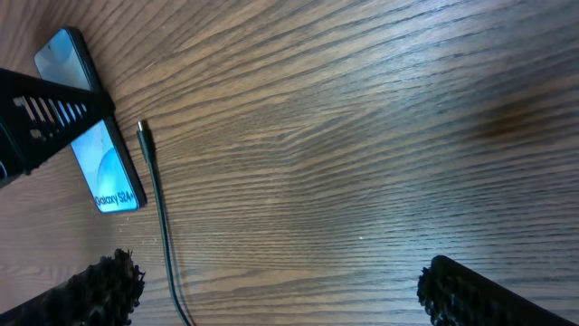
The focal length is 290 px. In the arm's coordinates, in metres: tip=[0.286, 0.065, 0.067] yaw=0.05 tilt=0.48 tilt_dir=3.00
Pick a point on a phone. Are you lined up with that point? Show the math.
Phone: at (65, 66)
Spot straight below the gripper: (351, 184)
Offset right in the image ≈ -0.243 m
Offset up in the image ≈ 0.058 m
Image right, in the arm's axes = (cos(yaw), sin(yaw)) = (cos(0.05), sin(0.05)) = (0.999, 0.050)
Image up, in the arm's axes = (-sin(yaw), cos(yaw)) = (-0.050, 0.999)
Move = offset right * image right + offset up * image up = -0.243 * (0.999, 0.050) + 0.058 * (-0.050, 0.999) = (-0.246, 0.046) m
Goal = tip + move = (0.286, 0.065) + (-0.246, 0.046) = (0.040, 0.111) m
Distance to move = sqrt((-0.246)^2 + 0.046^2) = 0.250 m
Lined up (within 0.02 m)? 0.250 >= 0.02, so no
